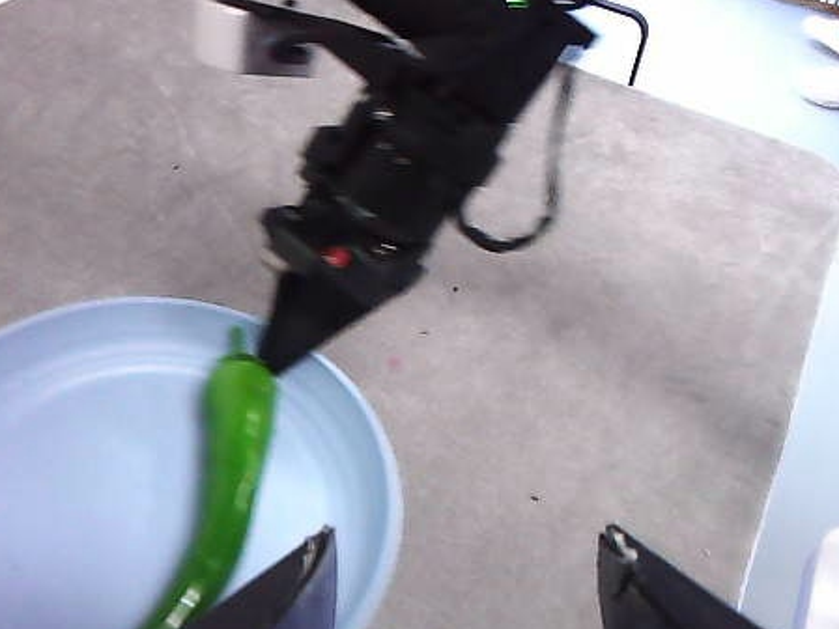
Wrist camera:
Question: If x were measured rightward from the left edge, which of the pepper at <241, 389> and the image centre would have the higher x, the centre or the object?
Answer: The centre

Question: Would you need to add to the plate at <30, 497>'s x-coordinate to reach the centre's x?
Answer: Yes

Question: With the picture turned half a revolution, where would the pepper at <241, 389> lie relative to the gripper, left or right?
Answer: Right

